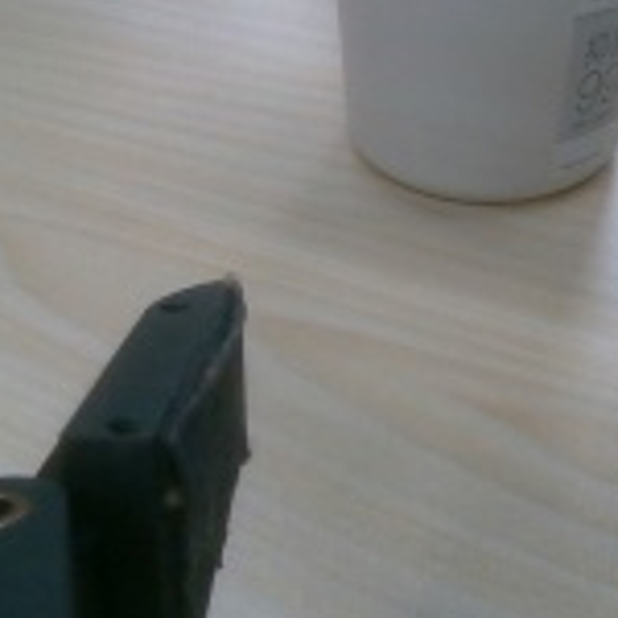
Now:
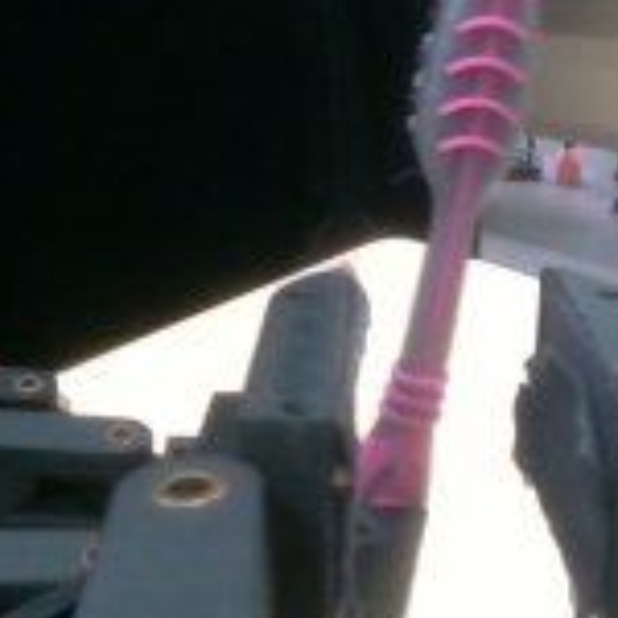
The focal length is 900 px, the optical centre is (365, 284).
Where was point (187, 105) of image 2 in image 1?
out of view
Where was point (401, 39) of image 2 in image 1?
out of view
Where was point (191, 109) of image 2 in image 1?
out of view
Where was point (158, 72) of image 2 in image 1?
out of view
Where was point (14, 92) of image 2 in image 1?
out of view
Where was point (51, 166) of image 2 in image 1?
out of view
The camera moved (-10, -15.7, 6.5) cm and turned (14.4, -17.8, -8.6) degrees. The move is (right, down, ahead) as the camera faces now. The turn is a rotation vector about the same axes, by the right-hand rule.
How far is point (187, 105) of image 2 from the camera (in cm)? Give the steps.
In image 1: out of view, so can't triangulate
Depth by eye ≈ 136.6 cm
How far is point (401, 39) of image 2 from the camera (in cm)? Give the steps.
In image 1: out of view, so can't triangulate
Depth by eye ≈ 138.6 cm
